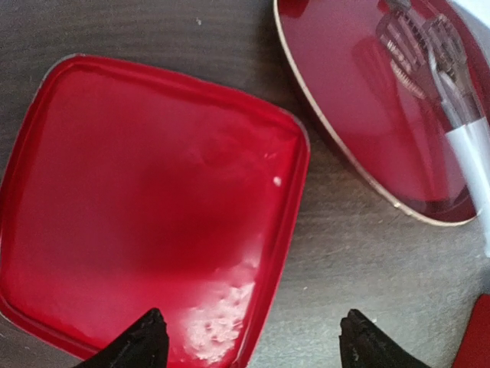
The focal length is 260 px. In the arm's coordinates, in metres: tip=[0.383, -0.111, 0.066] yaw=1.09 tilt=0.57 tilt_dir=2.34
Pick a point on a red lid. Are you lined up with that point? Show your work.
Red lid: pixel (151, 187)
Spot straight below the gripper: (235, 289)
Gap right in the image ≈ -0.051 m
Gap up in the image ≈ 0.060 m
Image right, in the arm's axes = (cos(yaw), sin(yaw)) = (cos(1.09), sin(1.09)) = (0.462, 0.887)
Image up, in the arm's axes = (-sin(yaw), cos(yaw)) = (-0.887, 0.462)
Move = gap right × image right + gap up × image up = -0.051 × (0.462, 0.887) + 0.060 × (-0.887, 0.462) = (-0.077, -0.018) m
Target = tip + move = (0.383, -0.111) + (-0.077, -0.018) = (0.306, -0.129) m
Distance to move = √((-0.077)² + (-0.018)²) = 0.079 m
Lined up (within 0.02 m)? 0.079 ≥ 0.02, so no
